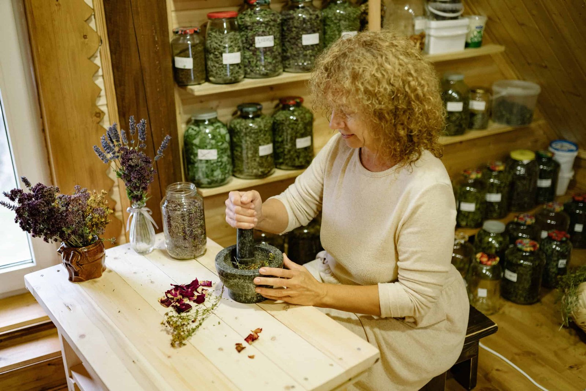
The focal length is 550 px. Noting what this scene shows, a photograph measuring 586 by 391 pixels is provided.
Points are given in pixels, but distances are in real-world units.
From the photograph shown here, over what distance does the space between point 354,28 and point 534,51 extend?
96 cm

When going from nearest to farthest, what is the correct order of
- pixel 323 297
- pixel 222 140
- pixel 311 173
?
pixel 323 297 < pixel 311 173 < pixel 222 140

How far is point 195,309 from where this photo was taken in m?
1.42

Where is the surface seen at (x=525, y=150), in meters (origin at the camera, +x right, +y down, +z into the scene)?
(1.27, -0.25, 3.03)

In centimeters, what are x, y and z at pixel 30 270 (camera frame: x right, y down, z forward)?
(-99, 29, 209)

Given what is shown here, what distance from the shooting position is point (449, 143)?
282 cm

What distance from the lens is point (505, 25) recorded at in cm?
258

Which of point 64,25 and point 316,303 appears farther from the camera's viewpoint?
point 64,25

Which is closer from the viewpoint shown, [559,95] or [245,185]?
[245,185]

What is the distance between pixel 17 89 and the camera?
6.24 ft

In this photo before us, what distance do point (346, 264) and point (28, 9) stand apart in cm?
128

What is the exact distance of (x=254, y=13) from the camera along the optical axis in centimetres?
203

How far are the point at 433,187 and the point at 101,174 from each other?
1.19 meters

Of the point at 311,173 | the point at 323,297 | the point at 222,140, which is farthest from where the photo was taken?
the point at 222,140

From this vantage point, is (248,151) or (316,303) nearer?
(316,303)

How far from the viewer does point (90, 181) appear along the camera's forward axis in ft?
6.51

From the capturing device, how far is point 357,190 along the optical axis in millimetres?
1588

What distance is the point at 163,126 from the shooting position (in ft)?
6.74

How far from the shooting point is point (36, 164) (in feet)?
6.56

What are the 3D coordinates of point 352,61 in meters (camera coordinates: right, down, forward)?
(0.15, -0.34, 1.40)

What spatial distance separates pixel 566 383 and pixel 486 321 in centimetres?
50

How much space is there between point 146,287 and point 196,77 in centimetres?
85

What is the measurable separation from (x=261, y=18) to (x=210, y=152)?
528 millimetres
